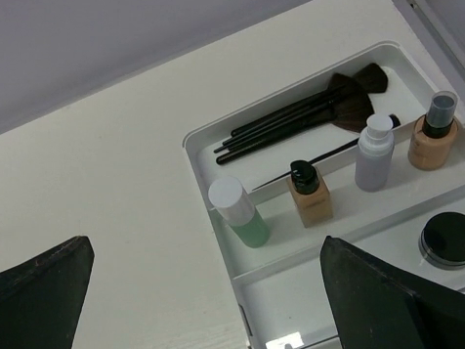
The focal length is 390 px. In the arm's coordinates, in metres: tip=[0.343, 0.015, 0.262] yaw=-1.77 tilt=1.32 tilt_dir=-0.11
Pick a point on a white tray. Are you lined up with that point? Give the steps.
White tray: at (290, 295)
Where the gripper would land if lowered vertically: (293, 324)
Gap right in the image ≈ 0.000 m
Gap up in the image ≈ 0.027 m
Image right, in the arm's axes = (cos(yaw), sin(yaw)) = (cos(-1.77), sin(-1.77)) = (-0.198, -0.980)
Image up, in the arm's axes = (-sin(yaw), cos(yaw)) = (0.980, -0.198)
Move = gap right × image right + gap up × image up = 0.000 × (-0.198, -0.980) + 0.027 × (0.980, -0.198) = (0.026, -0.005) m
New position = tip + move = (0.343, 0.015) + (0.026, -0.005) = (0.369, 0.010) m
Distance to move = √(0.026² + (-0.005)²) = 0.026 m
Lined up (within 0.02 m)? 0.026 ≥ 0.02, so no
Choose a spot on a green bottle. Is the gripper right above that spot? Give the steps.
Green bottle: at (237, 213)
Where the gripper would land if lowered vertically: (293, 324)
Gap right in the image ≈ -0.026 m
Gap up in the image ≈ 0.080 m
Image right, in the arm's axes = (cos(yaw), sin(yaw)) = (cos(-1.77), sin(-1.77)) = (-0.198, -0.980)
Image up, in the arm's axes = (-sin(yaw), cos(yaw)) = (0.980, -0.198)
Move = gap right × image right + gap up × image up = -0.026 × (-0.198, -0.980) + 0.080 × (0.980, -0.198) = (0.084, 0.010) m
New position = tip + move = (0.343, 0.015) + (0.084, 0.010) = (0.427, 0.025) m
Distance to move = √(0.084² + 0.010²) = 0.085 m
Lined up (within 0.02 m)? 0.085 ≥ 0.02, so no
